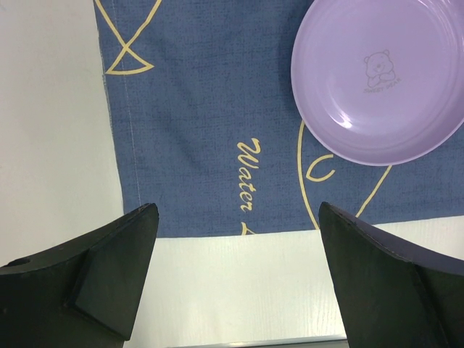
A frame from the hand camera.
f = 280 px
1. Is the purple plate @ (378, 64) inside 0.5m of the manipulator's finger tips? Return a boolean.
true
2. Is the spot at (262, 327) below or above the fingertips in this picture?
below
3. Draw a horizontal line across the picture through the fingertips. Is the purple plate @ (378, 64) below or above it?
above
